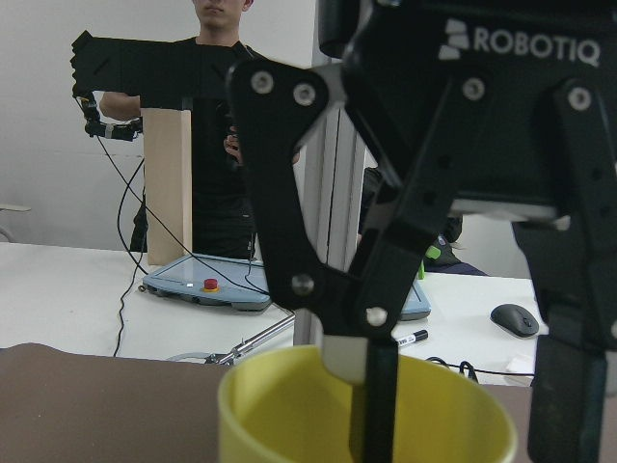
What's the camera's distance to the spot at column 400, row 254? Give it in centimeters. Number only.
12.0
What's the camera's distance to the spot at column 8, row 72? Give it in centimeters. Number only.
227.5
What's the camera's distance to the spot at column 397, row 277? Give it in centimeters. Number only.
12.0
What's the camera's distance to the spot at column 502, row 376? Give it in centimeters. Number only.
75.4
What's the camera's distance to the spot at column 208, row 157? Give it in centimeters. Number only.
134.6
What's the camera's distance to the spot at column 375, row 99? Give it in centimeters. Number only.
12.0
